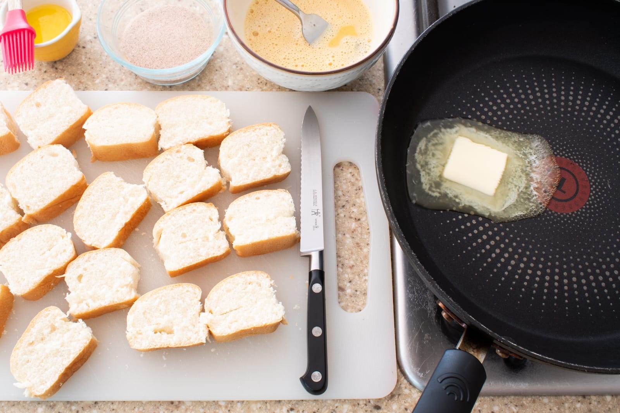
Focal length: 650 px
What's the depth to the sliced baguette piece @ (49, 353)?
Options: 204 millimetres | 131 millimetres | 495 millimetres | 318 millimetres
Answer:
495 millimetres
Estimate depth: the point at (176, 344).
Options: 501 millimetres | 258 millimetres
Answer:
501 millimetres
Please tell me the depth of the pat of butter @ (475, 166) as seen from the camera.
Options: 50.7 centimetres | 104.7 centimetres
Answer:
50.7 centimetres
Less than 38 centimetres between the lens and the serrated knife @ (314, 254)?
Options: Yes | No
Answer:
No
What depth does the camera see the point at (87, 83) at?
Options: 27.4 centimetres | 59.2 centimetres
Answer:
59.2 centimetres
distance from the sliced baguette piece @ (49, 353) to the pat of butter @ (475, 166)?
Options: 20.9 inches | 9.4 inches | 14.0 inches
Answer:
14.0 inches
